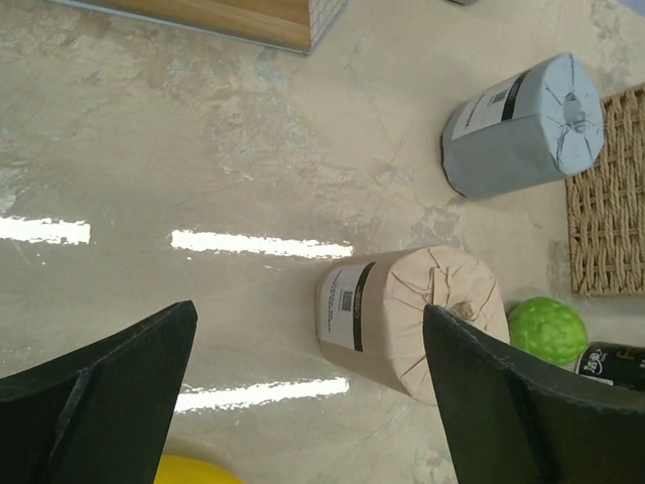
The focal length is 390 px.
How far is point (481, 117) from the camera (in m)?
0.373
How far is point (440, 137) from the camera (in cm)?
42.1
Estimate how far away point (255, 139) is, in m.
0.325
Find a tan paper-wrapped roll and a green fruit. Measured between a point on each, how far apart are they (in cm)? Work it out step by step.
Tan paper-wrapped roll: at (373, 297), depth: about 24.9 cm
Green fruit: at (545, 327), depth: about 39.1 cm
Gap across the image: about 19.5 cm
Depth gap = 39.1 - 24.9 = 14.2 cm
Straight-line distance = sqrt(gap across the image^2 + depth gap^2) = sqrt(19.5^2 + 14.2^2) = 24.1 cm
